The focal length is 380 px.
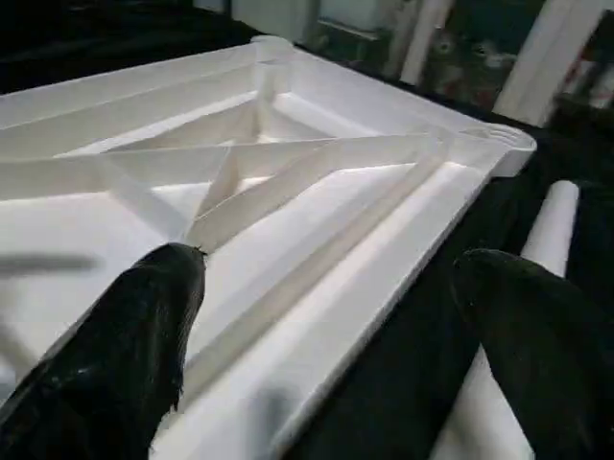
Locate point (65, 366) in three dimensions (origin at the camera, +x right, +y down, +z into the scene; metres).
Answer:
(-0.033, 0.019, 0.052)

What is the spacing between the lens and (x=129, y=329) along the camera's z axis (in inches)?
2.38

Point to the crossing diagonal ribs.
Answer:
[279,182]

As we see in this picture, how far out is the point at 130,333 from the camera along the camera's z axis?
60 millimetres

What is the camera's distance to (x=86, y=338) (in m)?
0.056

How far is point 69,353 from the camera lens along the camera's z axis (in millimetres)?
54

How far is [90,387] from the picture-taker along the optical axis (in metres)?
0.052

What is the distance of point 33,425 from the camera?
0.153 ft

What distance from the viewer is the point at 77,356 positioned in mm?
53

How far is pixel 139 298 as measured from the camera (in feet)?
0.214

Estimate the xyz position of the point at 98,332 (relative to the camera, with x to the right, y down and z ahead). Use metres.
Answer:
(-0.032, 0.015, 0.058)
